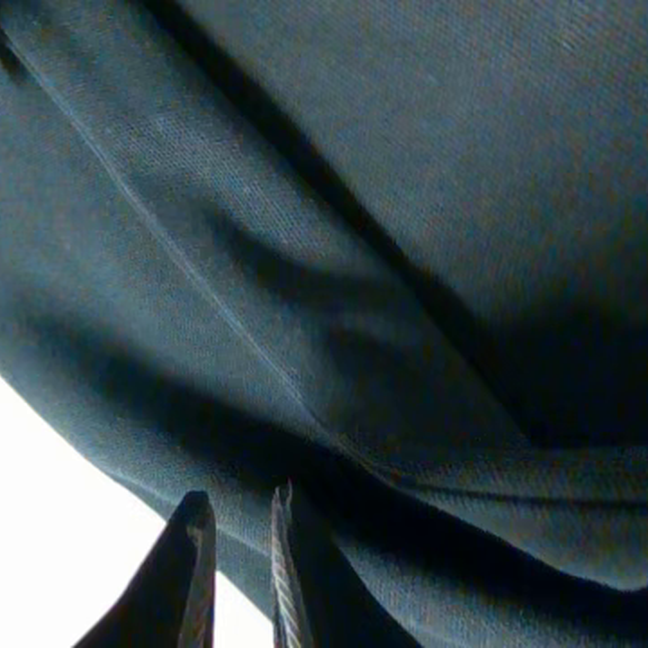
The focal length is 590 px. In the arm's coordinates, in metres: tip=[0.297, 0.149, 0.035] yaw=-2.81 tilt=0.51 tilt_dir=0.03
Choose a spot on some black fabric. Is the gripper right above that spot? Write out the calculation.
Black fabric: at (373, 251)
Going straight down, the gripper lands at: (325, 432)
Error right in the picture ≈ 0.008 m
Error up in the picture ≈ 0.041 m
Picture right, in the arm's axes = (cos(yaw), sin(yaw)) = (cos(-2.81), sin(-2.81)) = (-0.946, -0.326)
Picture up, in the arm's axes = (-sin(yaw), cos(yaw)) = (0.326, -0.946)
Move = error right × picture right + error up × picture up = 0.008 × (-0.946, -0.326) + 0.041 × (0.326, -0.946) = (0.006, -0.041) m
New position = tip + move = (0.297, 0.149) + (0.006, -0.041) = (0.303, 0.108) m
Length of the move = √(0.006² + (-0.041)²) = 0.041 m
Lined up (within 0.02 m)? 0.041 ≥ 0.02, so no
